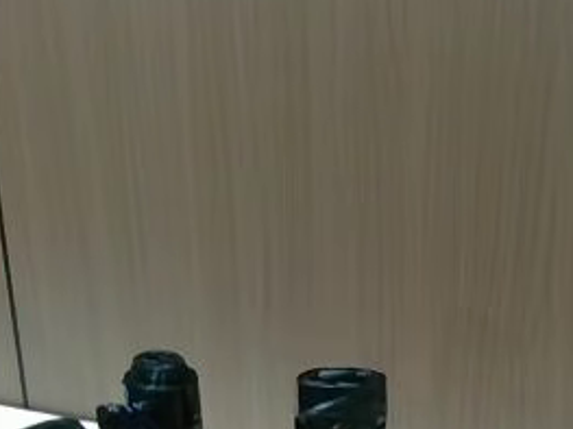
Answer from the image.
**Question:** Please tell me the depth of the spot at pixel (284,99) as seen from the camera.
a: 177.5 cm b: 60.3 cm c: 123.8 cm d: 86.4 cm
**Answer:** b

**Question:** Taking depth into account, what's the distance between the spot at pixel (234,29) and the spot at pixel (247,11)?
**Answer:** 1.6 cm

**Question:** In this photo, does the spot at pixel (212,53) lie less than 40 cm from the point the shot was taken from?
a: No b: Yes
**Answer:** a

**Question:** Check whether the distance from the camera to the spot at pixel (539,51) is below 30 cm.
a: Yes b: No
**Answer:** b

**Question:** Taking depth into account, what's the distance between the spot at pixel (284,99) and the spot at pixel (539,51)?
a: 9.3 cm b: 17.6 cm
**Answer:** b

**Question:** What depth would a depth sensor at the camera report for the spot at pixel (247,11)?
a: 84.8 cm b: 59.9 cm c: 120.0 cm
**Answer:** b

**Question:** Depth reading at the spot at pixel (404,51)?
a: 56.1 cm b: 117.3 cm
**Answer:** a

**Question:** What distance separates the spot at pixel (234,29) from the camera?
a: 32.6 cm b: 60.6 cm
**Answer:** b

